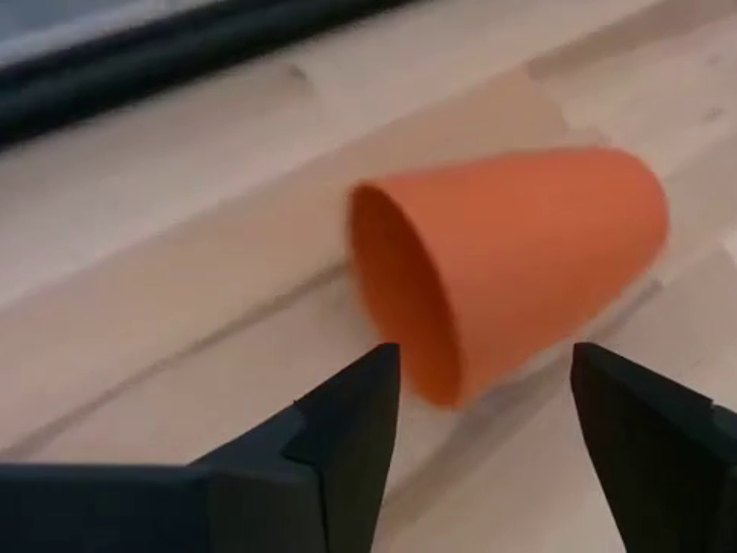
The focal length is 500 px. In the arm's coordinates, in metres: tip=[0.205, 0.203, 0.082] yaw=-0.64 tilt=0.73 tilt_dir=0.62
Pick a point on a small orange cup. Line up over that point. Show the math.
Small orange cup: pixel (508, 263)
Where the gripper would land: (407, 406)
Gap right in the image ≈ 0.018 m
Gap up in the image ≈ 0.037 m
Image right, in the arm's axes = (cos(yaw), sin(yaw)) = (cos(-0.64), sin(-0.64)) = (0.802, -0.597)
Image up, in the arm's axes = (-sin(yaw), cos(yaw)) = (0.597, 0.802)
Move = gap right * image right + gap up * image up = 0.018 * (0.802, -0.597) + 0.037 * (0.597, 0.802) = (0.037, 0.019) m
New position = tip + move = (0.205, 0.203) + (0.037, 0.019) = (0.242, 0.222) m
Distance to move = sqrt(0.037^2 + 0.019^2) = 0.042 m
Lined up already (within 0.02 m)? 0.042 >= 0.02, so no
